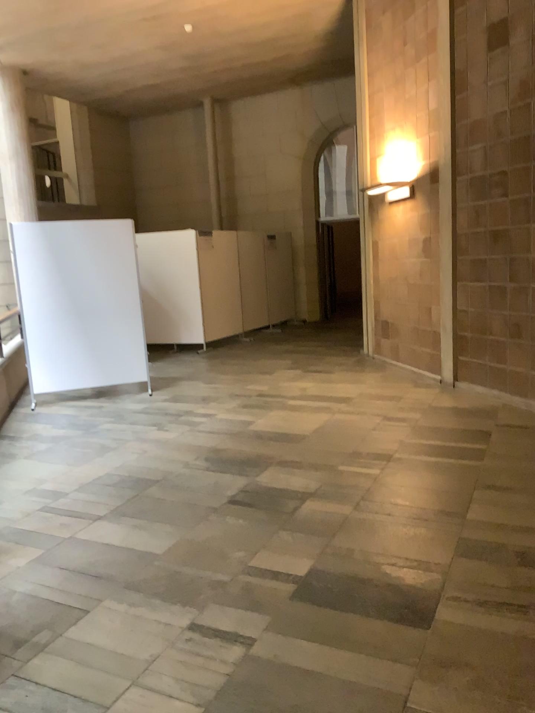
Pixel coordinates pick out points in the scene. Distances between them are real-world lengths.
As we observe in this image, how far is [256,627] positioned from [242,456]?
6.68ft

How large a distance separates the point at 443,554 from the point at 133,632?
146 centimetres

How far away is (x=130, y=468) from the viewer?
13.9 feet

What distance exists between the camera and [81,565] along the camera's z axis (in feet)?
9.58

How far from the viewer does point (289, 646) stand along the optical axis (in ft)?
7.34

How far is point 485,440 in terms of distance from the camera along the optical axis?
4.36 metres

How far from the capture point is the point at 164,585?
2.70 metres

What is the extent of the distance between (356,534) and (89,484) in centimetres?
188

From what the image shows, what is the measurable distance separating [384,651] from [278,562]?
765 mm

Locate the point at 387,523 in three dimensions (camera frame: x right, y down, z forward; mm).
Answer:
(638, 909, 3182)

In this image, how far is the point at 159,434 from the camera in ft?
16.3

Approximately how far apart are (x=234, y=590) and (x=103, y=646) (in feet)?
1.96

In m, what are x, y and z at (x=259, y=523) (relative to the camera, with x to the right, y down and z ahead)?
(-0.05, 0.93, 3.27)

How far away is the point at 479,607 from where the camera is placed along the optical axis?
241cm

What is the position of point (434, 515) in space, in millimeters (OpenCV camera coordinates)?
(909, 881, 3242)

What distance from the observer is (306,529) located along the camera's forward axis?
317 centimetres

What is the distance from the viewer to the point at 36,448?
474 centimetres
